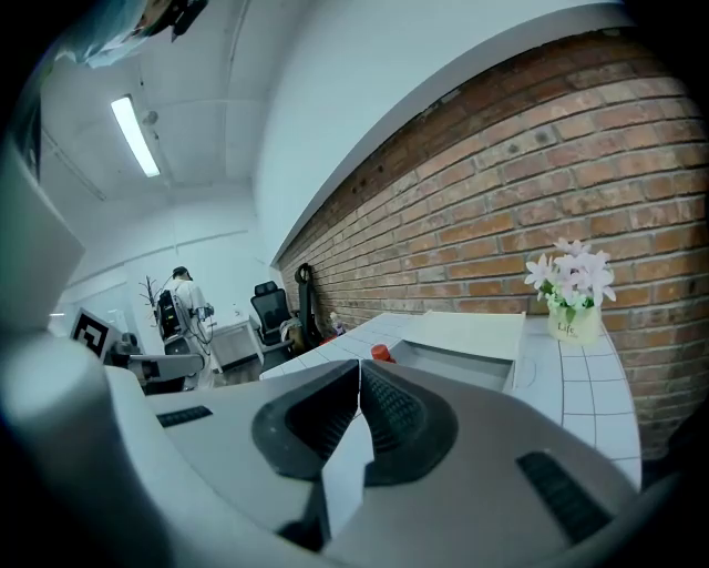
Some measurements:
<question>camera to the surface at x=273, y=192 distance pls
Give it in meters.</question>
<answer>Approximately 1.46 m</answer>
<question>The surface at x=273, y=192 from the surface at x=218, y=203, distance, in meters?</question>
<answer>Approximately 1.83 m</answer>
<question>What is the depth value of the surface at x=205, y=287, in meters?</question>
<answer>Approximately 2.11 m</answer>
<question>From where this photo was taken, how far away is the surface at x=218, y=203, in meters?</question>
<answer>Approximately 2.27 m</answer>
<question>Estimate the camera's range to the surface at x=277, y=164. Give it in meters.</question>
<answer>Approximately 1.21 m</answer>
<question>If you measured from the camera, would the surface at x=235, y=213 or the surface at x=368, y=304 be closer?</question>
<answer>The surface at x=368, y=304</answer>
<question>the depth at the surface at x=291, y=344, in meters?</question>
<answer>Approximately 1.12 m</answer>
